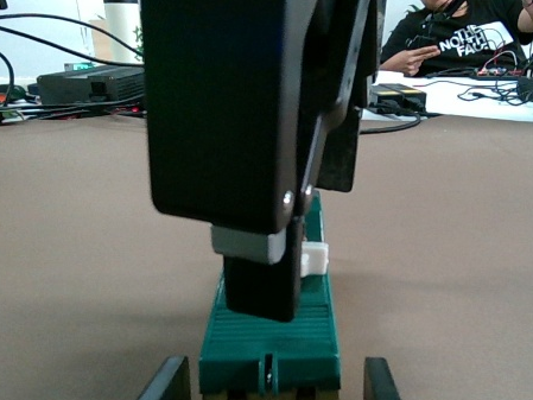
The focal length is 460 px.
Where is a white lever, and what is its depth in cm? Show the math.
Pixel: (312, 256)
Opposite edges: (314, 242), (314, 274)
Span in the image = 274 − 242 = 32 px
Real span ≈ 1.2 cm
Depth = focal length × real span / span in the image = 460 × 1.2 / 32 = 17.2 cm
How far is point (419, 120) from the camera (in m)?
0.639
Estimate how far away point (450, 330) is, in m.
0.201
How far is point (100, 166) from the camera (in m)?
0.440
